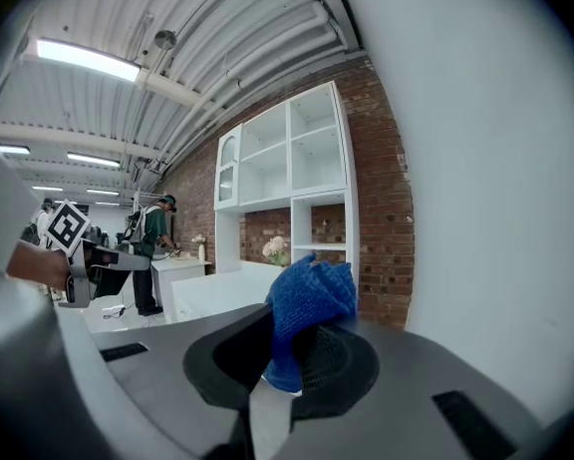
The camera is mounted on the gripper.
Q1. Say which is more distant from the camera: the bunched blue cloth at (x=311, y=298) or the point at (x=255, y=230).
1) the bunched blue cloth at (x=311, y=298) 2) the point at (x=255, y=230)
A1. 2)

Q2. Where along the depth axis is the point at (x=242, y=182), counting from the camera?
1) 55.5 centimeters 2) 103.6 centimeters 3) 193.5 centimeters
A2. 2)

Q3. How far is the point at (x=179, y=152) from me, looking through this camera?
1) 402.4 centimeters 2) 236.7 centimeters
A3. 2)

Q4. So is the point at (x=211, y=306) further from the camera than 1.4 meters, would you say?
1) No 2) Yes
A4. 1)

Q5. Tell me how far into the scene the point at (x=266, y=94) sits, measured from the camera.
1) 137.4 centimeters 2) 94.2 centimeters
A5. 1)

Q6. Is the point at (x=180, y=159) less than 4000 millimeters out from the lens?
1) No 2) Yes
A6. 2)

